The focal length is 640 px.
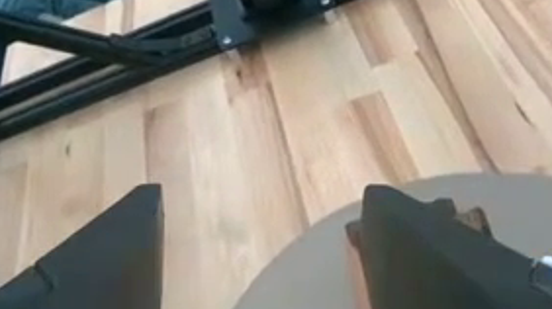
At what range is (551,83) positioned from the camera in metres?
0.520

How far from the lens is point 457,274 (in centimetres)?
7.9

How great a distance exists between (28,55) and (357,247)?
0.534 meters

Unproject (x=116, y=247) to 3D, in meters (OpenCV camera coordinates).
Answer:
(-0.020, 0.011, 0.077)

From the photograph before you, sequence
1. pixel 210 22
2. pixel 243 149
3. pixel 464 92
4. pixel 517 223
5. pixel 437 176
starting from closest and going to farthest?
pixel 517 223 < pixel 437 176 < pixel 464 92 < pixel 243 149 < pixel 210 22

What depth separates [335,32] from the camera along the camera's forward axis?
63.5 cm

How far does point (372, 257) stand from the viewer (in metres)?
0.106

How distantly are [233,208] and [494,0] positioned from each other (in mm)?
304

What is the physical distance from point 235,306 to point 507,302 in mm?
431

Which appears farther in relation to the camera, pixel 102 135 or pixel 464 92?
pixel 102 135

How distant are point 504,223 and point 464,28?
0.665ft

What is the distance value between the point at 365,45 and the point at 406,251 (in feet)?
1.757

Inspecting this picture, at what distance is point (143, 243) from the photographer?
81mm

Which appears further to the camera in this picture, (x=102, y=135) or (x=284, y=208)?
(x=102, y=135)

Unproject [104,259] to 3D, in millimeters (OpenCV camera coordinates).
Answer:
(-20, 12, 74)

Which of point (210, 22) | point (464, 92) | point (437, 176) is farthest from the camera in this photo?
point (210, 22)

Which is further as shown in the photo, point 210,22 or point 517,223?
point 210,22

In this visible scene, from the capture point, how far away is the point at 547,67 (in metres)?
0.530

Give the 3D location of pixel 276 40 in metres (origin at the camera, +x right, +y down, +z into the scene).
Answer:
(0.000, -0.119, 0.655)

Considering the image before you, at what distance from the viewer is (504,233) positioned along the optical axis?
18.01 inches

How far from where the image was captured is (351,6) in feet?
2.130

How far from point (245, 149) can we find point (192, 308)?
15.3cm

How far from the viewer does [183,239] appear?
54.1 cm
